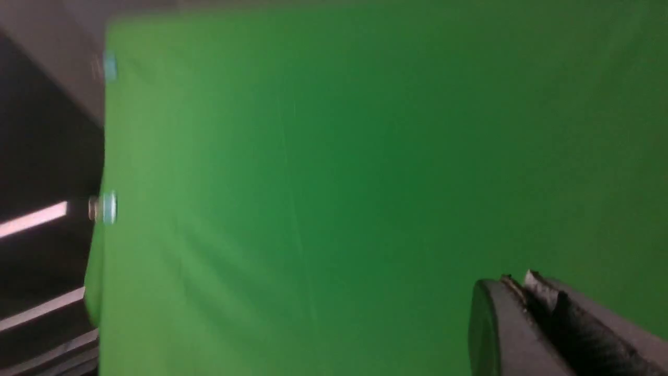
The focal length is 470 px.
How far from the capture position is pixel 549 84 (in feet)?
1.861

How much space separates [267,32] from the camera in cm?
65.3

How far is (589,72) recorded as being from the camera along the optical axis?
1.862ft

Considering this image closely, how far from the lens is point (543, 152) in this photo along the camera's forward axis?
53.6cm
